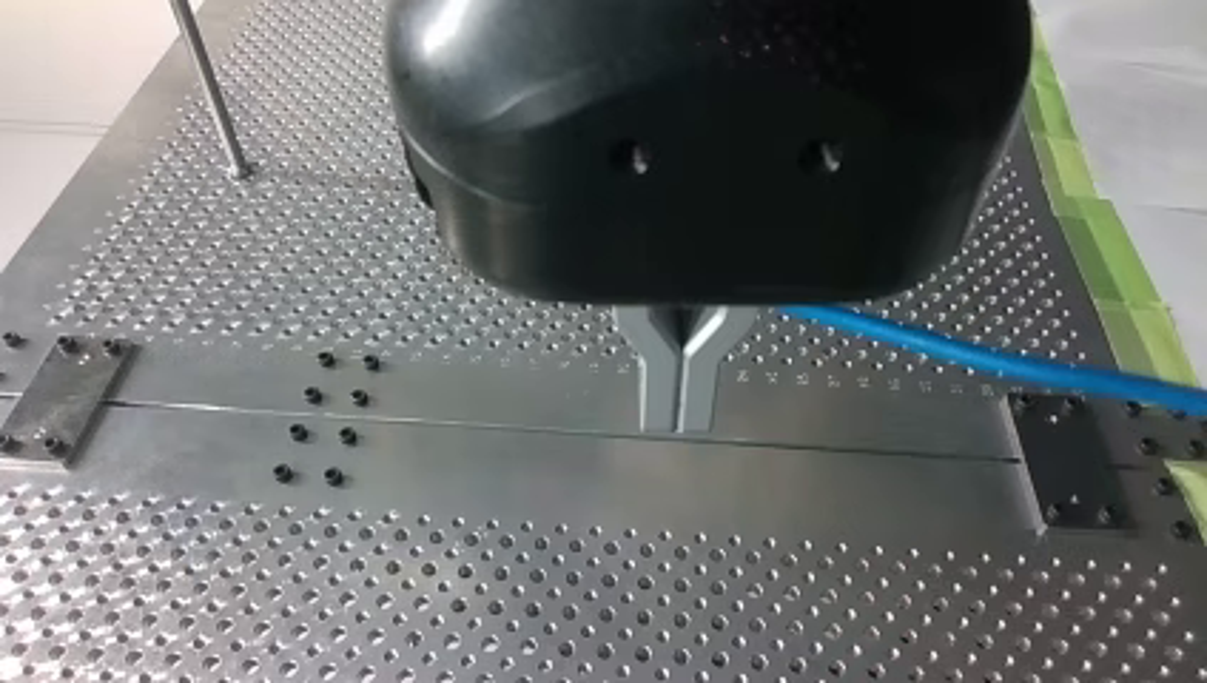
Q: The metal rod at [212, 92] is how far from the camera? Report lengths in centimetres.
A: The camera is 64.5 cm from the metal rod at [212, 92].
